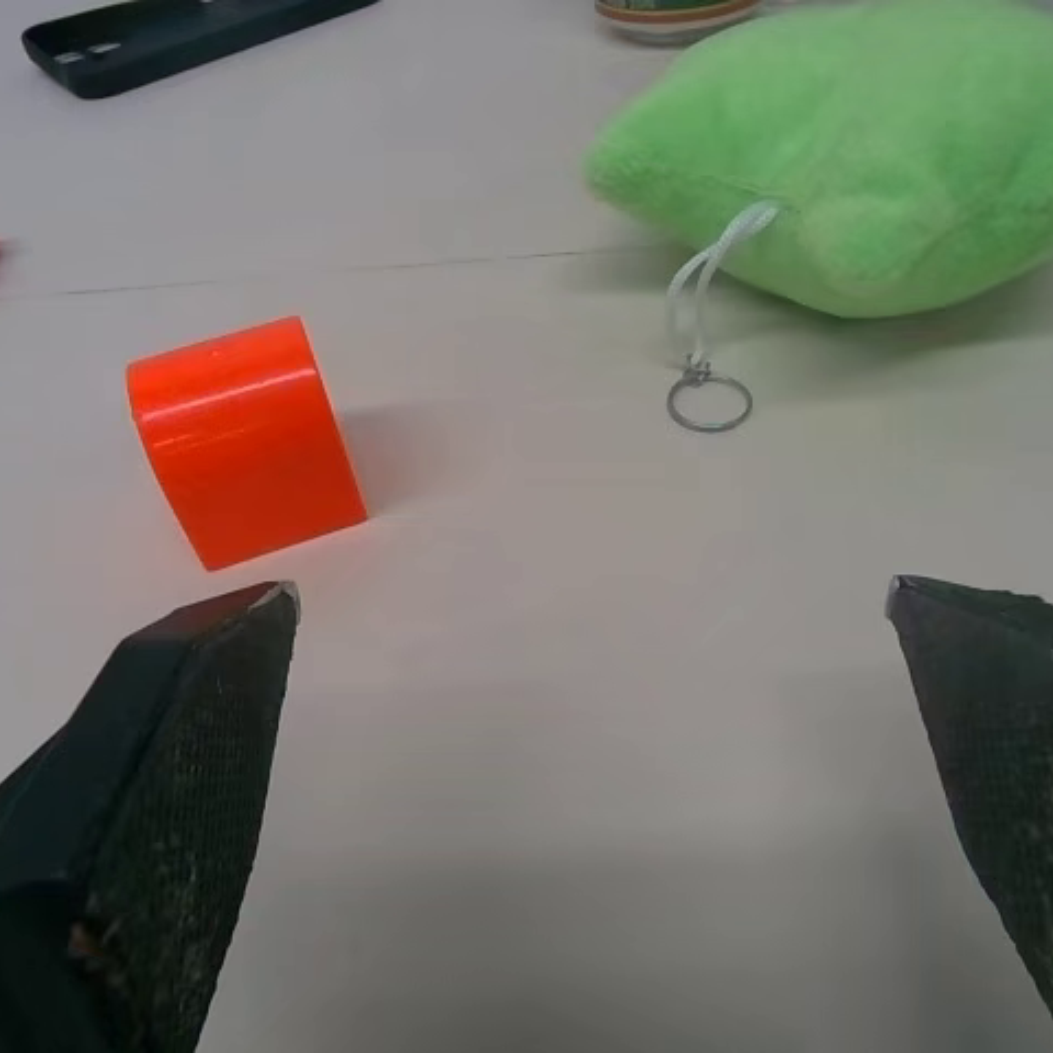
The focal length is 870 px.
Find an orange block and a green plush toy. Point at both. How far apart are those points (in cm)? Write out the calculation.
Orange block: pixel (244, 439), depth ≈ 15.4 cm
Green plush toy: pixel (896, 154), depth ≈ 15.9 cm
Gap across the image ≈ 13.0 cm
Depth gap = 15.9 - 15.4 = 0.5 cm
Straight-line distance = sqrt(gap across the image^2 + depth gap^2) = sqrt(13.0^2 + 0.5^2) = 13.0 cm
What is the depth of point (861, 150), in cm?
16.3
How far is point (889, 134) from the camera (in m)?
0.161
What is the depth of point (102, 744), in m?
0.065
